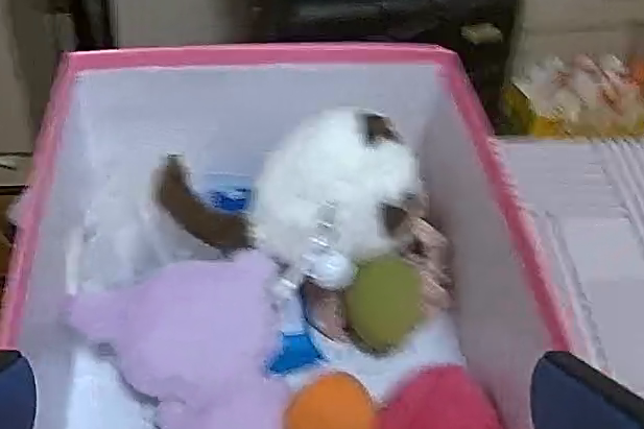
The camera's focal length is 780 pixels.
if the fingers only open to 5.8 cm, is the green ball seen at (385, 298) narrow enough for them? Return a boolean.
True
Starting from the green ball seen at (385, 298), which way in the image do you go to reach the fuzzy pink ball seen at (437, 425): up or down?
Down.
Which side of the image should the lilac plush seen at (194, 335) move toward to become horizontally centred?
Right.
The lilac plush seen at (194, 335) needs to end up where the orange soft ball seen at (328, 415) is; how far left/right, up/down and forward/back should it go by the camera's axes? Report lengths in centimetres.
Right by 5.8 cm, then down by 3.5 cm, then back by 0.8 cm.
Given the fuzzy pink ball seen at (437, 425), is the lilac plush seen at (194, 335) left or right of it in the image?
Left.
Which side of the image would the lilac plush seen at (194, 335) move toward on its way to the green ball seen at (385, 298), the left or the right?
Right.
